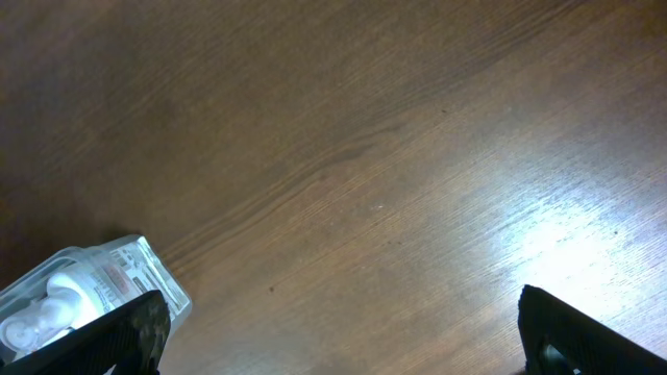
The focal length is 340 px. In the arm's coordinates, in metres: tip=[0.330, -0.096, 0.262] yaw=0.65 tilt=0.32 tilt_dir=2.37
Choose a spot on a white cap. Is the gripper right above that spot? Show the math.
White cap: pixel (35, 323)
Going straight down, the gripper lands at: (343, 189)
Error right in the picture ≈ -0.249 m
Error up in the picture ≈ -0.100 m
Picture right, in the arm's axes = (cos(yaw), sin(yaw)) = (cos(0.65), sin(0.65)) = (0.796, 0.605)
Picture up, in the arm's axes = (-sin(yaw), cos(yaw)) = (-0.605, 0.796)
Move = error right · picture right + error up · picture up = -0.249 · (0.796, 0.605) + (-0.100) · (-0.605, 0.796) = (-0.138, -0.230) m
Goal = tip + move = (0.330, -0.096) + (-0.138, -0.230) = (0.192, -0.326) m
Distance to move = √((-0.138)² + (-0.230)²) = 0.268 m
Lined up (within 0.02 m)? 0.268 ≥ 0.02, so no
